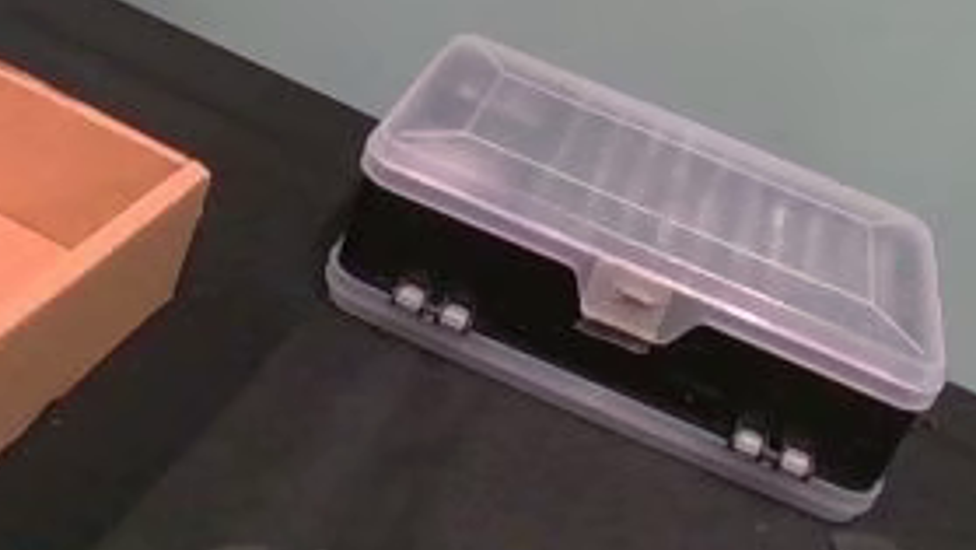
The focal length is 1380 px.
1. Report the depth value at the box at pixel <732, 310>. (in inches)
13.5 in
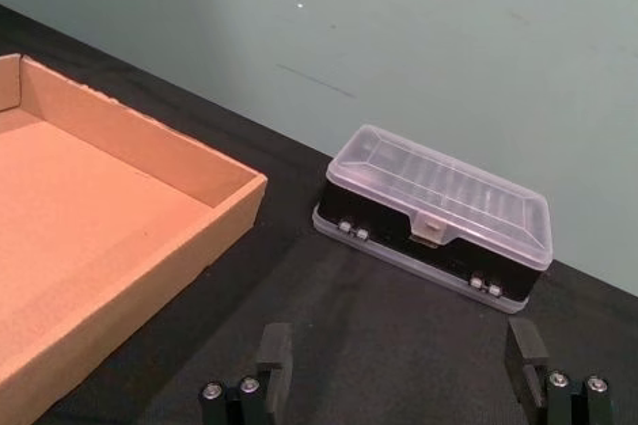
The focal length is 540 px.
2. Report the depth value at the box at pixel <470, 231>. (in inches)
13.5 in
